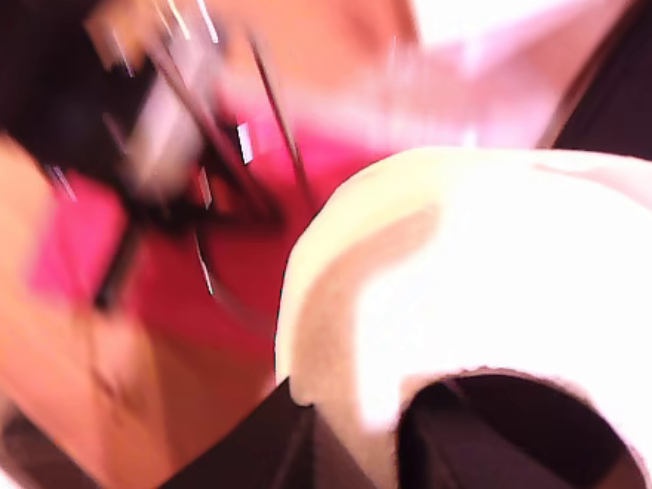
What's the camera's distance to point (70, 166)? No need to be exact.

approx. 32 cm

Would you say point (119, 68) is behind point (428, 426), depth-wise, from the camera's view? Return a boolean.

true

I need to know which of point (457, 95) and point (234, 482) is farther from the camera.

point (457, 95)

